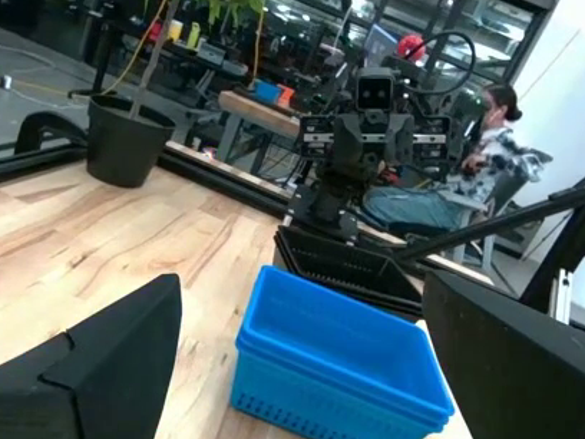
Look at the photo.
sensor-to-point at column 53, row 152 distance (m): 0.59
which farther the point at column 552, row 82 or the point at column 39, row 95: point at column 552, row 82
the point at column 177, row 203 distance from the point at column 552, row 82 (m): 4.94
the point at column 330, row 385 compared to the point at column 148, row 372, nearer: point at column 148, row 372
Euclidean distance the point at column 519, row 50 to the point at column 330, row 385 (m): 5.38
farther from viewpoint the point at column 519, row 50 vs the point at column 177, row 203: point at column 519, row 50
dist the point at column 53, row 152 to the point at column 148, row 372 (m): 0.59
